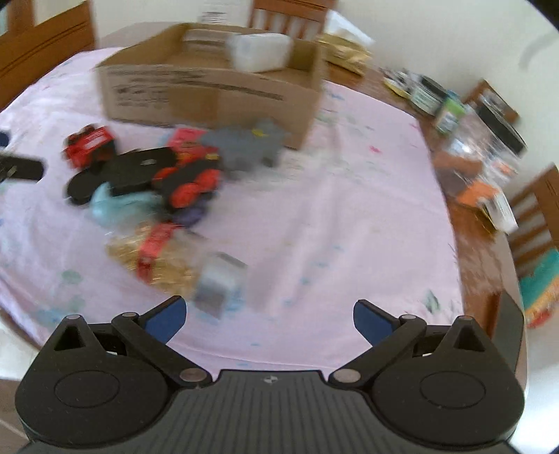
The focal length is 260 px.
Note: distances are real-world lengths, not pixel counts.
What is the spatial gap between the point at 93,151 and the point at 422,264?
0.338m

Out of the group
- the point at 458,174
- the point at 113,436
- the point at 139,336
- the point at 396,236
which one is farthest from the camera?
the point at 458,174

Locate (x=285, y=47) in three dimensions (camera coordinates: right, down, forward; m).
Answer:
(0.023, -0.299, 0.325)

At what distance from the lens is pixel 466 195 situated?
28.4 cm

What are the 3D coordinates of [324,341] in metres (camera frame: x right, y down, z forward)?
(0.038, 0.073, 0.174)

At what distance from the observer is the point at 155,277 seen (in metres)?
0.143

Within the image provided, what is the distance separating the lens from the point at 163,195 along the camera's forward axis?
16.3 cm

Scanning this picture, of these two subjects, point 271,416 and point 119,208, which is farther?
point 119,208

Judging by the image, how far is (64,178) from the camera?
19.8 cm

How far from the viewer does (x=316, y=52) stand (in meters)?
0.352

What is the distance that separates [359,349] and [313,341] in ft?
0.123

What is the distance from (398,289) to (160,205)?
0.207 metres

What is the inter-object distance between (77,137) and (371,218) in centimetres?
31.1

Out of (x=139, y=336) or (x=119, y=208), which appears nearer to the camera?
(x=139, y=336)

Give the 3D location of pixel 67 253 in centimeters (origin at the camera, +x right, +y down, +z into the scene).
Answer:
(-16.6, 1.1, 16.4)

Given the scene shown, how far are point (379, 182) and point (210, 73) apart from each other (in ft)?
0.707

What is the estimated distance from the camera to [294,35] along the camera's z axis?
3.194 feet

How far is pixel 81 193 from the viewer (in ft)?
0.598

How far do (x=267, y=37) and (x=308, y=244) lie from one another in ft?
1.032

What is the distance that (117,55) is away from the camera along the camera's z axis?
0.692 feet

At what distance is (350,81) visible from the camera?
442mm

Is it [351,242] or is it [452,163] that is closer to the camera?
[351,242]

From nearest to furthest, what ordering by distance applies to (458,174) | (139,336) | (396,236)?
1. (139,336)
2. (396,236)
3. (458,174)
